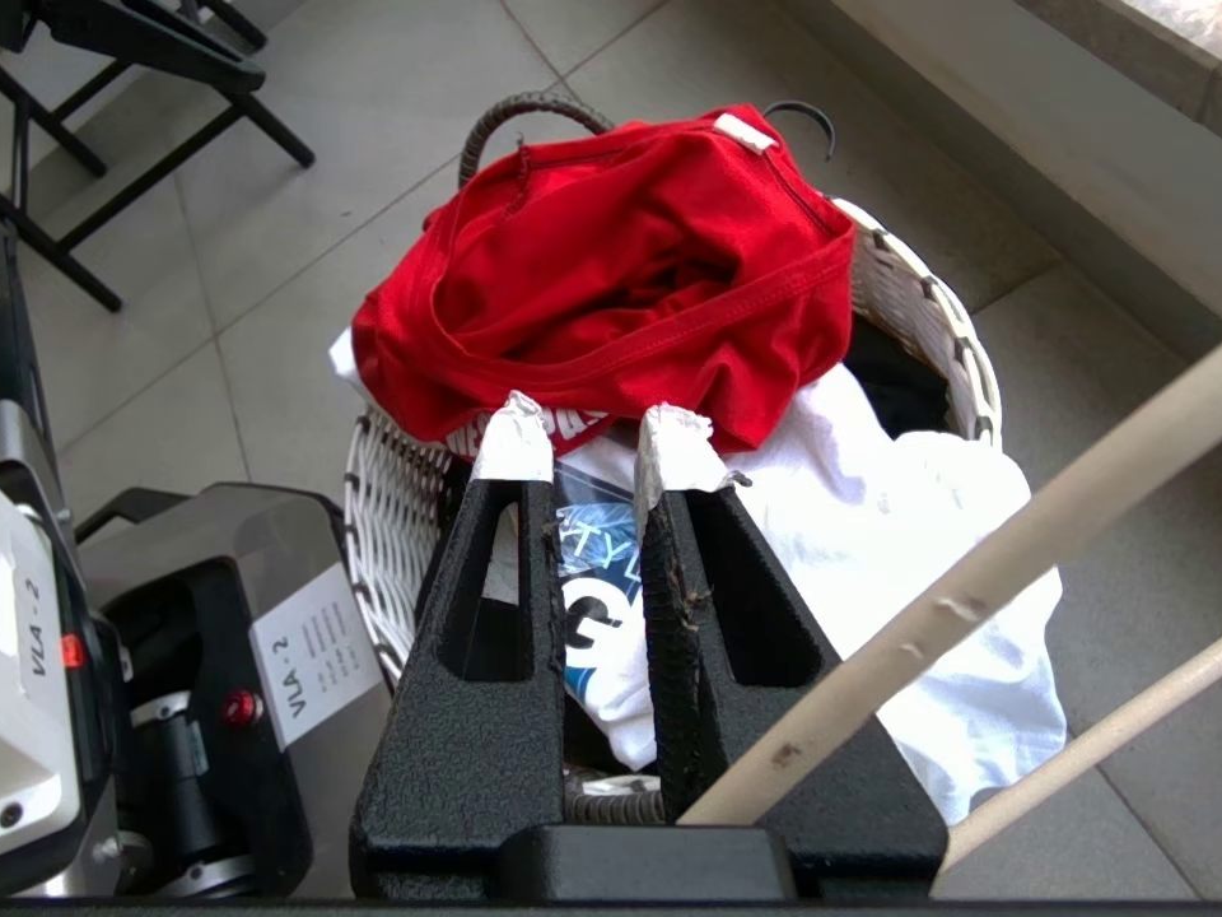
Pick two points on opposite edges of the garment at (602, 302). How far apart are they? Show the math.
Physical span ≈ 14.8 cm
Edges: (600, 135), (604, 422)
Span in the image = sqrt((604 - 600)^2 + (422 - 135)^2) = 287 px
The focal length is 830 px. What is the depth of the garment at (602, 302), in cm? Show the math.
Distance = focal length * physical span / span in the image = 830 * 14.8 / 287 = 42.8 cm
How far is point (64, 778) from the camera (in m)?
0.403
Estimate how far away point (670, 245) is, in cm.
37.9
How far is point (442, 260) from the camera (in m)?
0.417
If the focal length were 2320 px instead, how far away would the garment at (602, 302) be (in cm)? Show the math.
Distance = focal length * physical span / span in the image = 2320 * 14.8 / 287 = 119.6 cm
